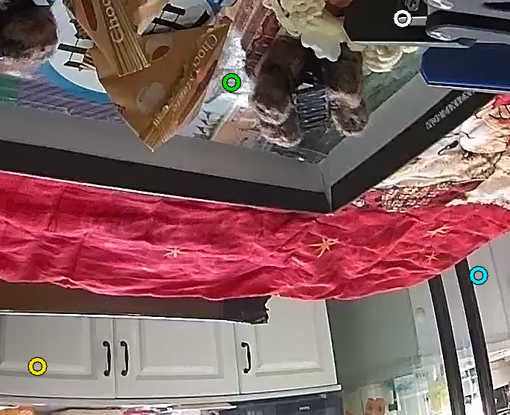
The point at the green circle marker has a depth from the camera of 24.9 cm.
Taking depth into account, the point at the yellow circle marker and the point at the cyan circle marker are 198.9 cm apart.
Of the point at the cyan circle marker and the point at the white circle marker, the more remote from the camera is the point at the cyan circle marker.
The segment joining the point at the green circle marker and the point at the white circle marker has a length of 10.5 cm.
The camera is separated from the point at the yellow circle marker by 150.1 cm.
